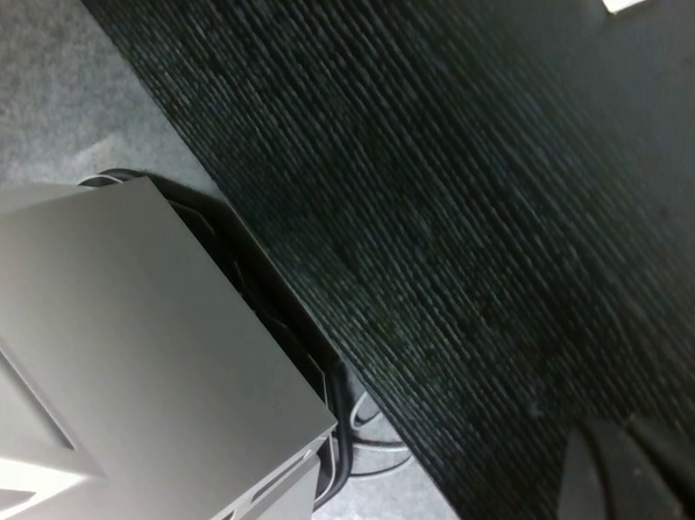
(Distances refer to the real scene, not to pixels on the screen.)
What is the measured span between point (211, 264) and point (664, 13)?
0.72 metres

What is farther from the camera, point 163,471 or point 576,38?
point 163,471

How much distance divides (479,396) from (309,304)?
10.7cm

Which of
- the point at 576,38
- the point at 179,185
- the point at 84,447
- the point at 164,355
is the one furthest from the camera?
the point at 179,185

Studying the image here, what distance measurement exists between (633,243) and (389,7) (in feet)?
0.61

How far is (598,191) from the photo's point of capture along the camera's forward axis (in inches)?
15.29

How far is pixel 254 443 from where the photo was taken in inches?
31.24

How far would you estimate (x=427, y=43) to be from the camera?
39.4 centimetres

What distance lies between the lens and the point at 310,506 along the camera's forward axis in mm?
1093

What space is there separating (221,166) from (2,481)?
0.728 ft

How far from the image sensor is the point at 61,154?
128.4 cm

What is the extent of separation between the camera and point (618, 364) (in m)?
0.39

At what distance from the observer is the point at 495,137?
0.39m

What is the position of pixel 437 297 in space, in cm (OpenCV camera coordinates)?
(5.0, 2.1, 39.2)

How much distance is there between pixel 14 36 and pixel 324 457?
3.014ft

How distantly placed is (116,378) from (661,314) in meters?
0.47

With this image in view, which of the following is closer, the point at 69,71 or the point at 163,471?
the point at 163,471

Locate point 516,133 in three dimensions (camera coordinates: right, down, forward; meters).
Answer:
(0.092, -0.070, 0.391)

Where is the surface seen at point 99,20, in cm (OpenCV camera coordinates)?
(-14.2, -13.8, 40.7)

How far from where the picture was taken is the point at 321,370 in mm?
1067

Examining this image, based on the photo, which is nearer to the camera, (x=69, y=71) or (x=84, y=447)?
(x=84, y=447)

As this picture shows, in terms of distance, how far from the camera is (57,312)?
638 millimetres

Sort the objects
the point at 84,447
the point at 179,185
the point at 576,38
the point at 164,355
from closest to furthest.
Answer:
the point at 576,38, the point at 84,447, the point at 164,355, the point at 179,185
